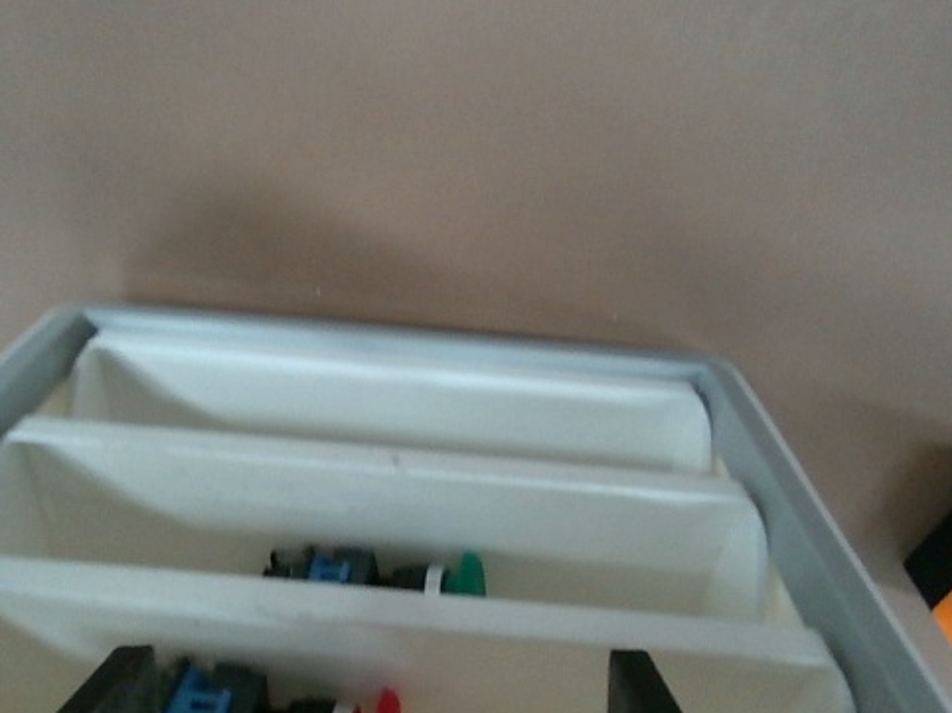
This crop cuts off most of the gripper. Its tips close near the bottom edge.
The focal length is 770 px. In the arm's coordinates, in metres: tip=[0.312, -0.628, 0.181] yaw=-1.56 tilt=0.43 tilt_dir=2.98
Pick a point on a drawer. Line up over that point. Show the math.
Drawer: at (388, 388)
Spot straight below the gripper: (437, 345)
Error right in the picture ≈ -0.020 m
Error up in the picture ≈ -0.015 m
Picture right, in the arm's axes = (cos(yaw), sin(yaw)) = (cos(-1.56), sin(-1.56)) = (0.011, -1.000)
Picture up, in the arm's axes = (-sin(yaw), cos(yaw)) = (1.000, 0.011)
Move = error right × picture right + error up × picture up = -0.020 × (0.011, -1.000) + (-0.015) × (1.000, 0.011) = (-0.015, 0.020) m
New position = tip + move = (0.312, -0.628) + (-0.015, 0.020) = (0.297, -0.608) m
Distance to move = √((-0.015)² + 0.020²) = 0.025 m
Already lined up (within 0.02 m)? 0.025 ≥ 0.02, so no
